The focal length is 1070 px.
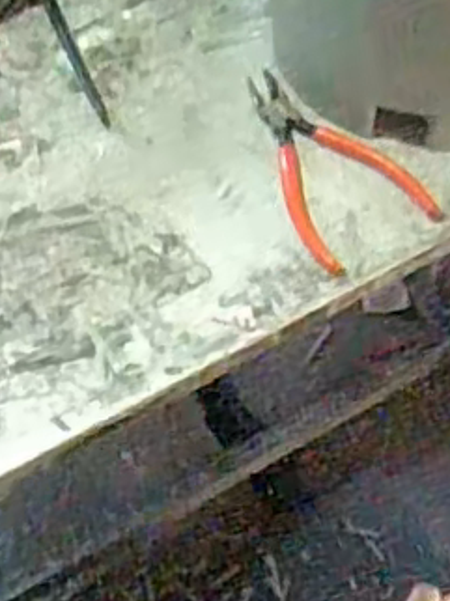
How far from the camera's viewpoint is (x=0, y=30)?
756 millimetres

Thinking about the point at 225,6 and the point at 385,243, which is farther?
the point at 225,6

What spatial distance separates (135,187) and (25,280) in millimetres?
92

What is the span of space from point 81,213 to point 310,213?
141mm

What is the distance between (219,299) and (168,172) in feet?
0.321

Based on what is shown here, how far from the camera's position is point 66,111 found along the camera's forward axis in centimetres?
71.1

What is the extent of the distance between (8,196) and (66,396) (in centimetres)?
15.0

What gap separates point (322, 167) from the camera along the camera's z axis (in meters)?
0.675

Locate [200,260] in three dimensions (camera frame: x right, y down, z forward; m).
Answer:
(-0.014, -0.024, 0.647)

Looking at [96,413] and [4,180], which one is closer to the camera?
[96,413]

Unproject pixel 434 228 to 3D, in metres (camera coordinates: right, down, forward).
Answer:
(0.126, -0.043, 0.645)

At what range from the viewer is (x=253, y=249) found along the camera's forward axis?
0.648 meters

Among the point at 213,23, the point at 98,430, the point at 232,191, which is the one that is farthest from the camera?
the point at 213,23

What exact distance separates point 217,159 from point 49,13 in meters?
0.181

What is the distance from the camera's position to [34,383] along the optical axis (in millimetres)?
610

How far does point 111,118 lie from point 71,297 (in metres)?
0.139

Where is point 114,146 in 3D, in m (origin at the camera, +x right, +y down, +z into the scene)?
(-0.070, -0.098, 0.689)

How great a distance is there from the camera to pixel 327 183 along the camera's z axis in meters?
0.670

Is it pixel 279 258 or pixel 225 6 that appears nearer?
pixel 279 258

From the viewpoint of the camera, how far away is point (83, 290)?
24.97 inches

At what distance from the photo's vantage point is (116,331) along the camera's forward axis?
62.1cm

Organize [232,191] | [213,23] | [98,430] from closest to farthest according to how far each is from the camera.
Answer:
1. [98,430]
2. [232,191]
3. [213,23]

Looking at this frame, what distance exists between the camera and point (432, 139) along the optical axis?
67.3 cm
